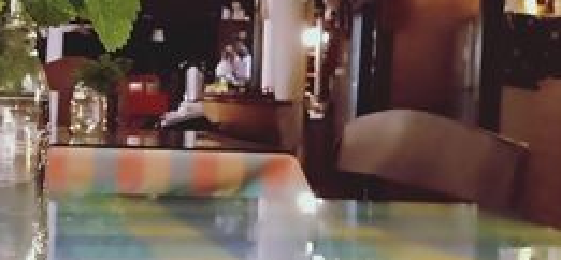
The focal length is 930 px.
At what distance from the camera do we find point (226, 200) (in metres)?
1.64

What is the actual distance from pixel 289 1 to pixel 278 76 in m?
0.75

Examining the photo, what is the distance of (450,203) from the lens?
181 centimetres

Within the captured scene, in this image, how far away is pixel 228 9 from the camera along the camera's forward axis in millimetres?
19144

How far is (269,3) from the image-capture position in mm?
9663

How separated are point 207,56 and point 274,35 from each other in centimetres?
1099

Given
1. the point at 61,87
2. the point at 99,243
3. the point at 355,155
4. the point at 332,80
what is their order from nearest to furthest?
1. the point at 99,243
2. the point at 355,155
3. the point at 61,87
4. the point at 332,80

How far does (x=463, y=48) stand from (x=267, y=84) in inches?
82.1

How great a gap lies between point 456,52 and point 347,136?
24.4ft

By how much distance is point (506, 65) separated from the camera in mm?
7416

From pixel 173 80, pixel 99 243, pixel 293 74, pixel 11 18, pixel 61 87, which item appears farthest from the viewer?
pixel 173 80

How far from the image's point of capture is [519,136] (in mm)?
6451

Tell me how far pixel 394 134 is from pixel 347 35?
10063 mm

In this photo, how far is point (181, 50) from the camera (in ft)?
66.0

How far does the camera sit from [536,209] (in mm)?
5845

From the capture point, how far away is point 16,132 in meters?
0.65

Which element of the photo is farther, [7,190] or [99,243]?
[99,243]

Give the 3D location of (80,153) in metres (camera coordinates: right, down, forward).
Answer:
(-0.54, 0.06, 2.48)

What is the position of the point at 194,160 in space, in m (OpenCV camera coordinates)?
(-0.24, 0.08, 2.54)

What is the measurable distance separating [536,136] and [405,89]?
3209 mm

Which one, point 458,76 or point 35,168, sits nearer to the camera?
point 35,168

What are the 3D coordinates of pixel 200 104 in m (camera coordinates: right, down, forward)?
(-0.66, -0.21, 7.64)

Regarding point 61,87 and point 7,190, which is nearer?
point 7,190
